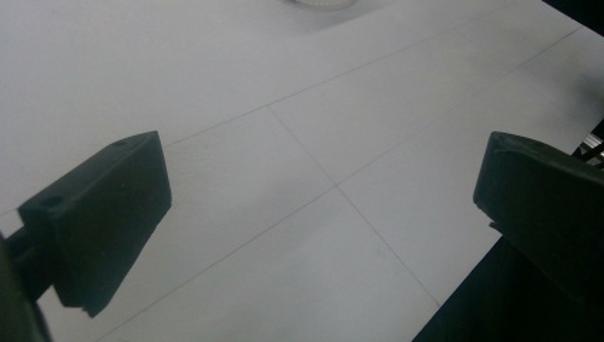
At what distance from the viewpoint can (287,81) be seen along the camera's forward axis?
28.9cm

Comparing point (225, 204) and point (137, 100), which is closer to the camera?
point (225, 204)

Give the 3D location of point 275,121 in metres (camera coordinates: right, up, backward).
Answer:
(-0.022, 0.041, -0.260)

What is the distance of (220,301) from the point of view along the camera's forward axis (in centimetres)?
17.9

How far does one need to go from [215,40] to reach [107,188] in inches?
10.79

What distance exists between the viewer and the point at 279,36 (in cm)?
32.2

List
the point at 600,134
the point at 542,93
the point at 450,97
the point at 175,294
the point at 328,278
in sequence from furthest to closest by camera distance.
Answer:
the point at 600,134
the point at 542,93
the point at 450,97
the point at 328,278
the point at 175,294

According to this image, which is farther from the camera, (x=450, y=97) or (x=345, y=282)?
(x=450, y=97)

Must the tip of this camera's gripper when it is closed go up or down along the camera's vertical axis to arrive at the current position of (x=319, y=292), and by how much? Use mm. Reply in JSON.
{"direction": "down", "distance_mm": 81}

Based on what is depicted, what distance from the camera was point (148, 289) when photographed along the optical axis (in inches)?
6.87

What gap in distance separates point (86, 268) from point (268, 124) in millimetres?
207

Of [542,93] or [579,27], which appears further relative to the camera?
[579,27]

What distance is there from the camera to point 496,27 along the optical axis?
43.3cm

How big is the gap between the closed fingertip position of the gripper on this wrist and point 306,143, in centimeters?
14.8

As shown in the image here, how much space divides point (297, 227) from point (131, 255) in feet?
0.489

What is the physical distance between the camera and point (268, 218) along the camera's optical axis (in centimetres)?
21.3

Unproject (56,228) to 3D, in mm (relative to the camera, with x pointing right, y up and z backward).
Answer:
(-41, -10, -52)

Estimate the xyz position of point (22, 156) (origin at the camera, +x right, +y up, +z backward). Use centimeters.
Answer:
(-18.2, 1.0, -20.0)

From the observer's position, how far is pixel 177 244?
19.1 cm

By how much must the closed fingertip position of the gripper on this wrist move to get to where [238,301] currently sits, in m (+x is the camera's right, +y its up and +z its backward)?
(-0.042, -0.081, -0.073)

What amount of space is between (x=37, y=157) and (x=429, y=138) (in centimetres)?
30.5

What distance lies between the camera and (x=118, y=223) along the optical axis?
66mm

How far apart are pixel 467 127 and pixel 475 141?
1.7 cm

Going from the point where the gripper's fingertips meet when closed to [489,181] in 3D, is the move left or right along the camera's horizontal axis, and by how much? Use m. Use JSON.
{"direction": "right", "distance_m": 0.043}

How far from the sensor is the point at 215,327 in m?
0.172

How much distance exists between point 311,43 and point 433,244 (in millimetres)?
231

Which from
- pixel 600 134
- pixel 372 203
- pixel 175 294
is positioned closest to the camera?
pixel 175 294
